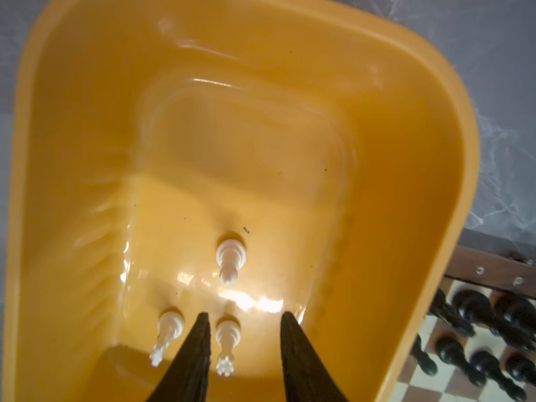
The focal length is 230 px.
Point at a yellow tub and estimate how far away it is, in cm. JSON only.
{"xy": [270, 123], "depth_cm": 13.8}
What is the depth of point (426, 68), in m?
0.073
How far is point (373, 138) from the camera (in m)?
0.121
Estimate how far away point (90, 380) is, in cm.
15.2
